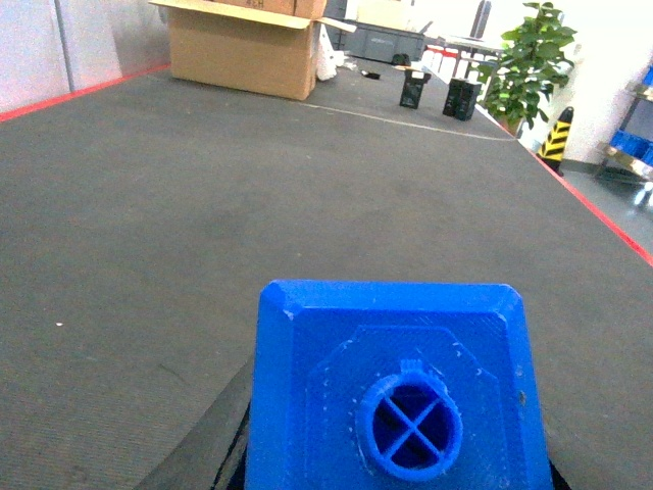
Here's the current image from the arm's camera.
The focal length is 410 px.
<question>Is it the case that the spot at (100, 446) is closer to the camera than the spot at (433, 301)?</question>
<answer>No</answer>
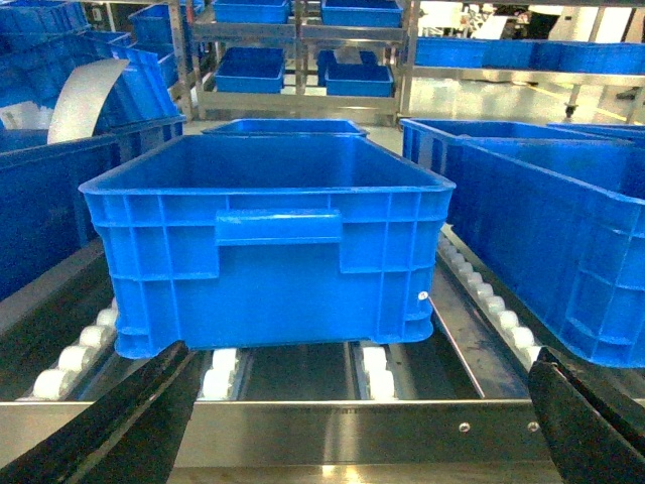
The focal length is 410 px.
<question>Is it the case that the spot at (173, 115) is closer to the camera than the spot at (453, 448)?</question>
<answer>No</answer>
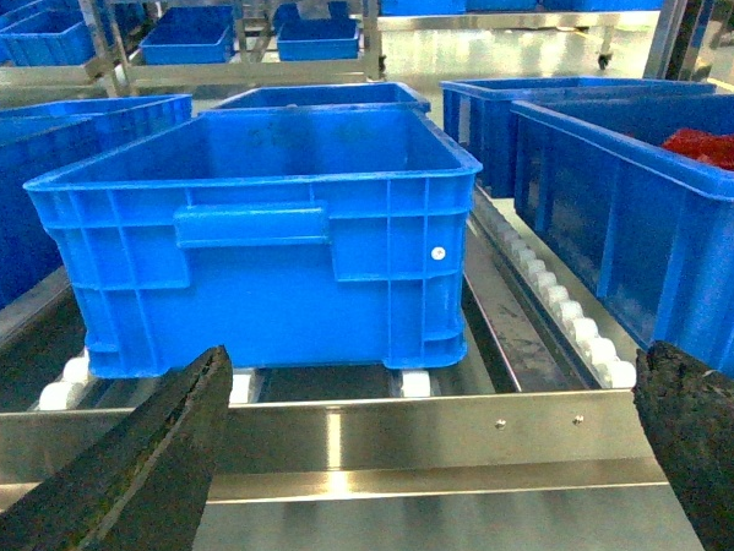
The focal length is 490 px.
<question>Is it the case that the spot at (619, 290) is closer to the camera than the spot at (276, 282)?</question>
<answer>No</answer>
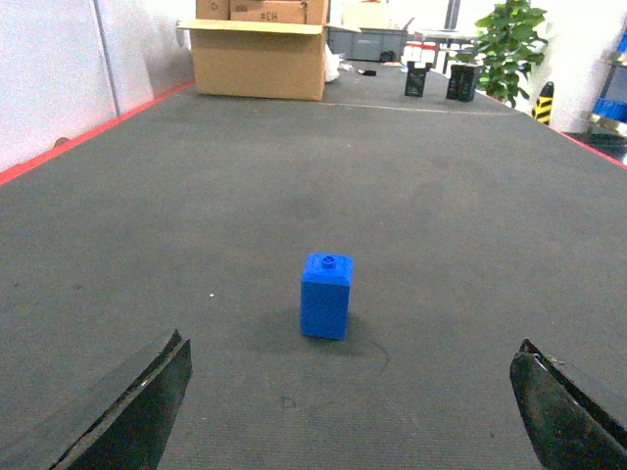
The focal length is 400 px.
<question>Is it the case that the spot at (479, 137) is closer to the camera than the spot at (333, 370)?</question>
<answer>No</answer>
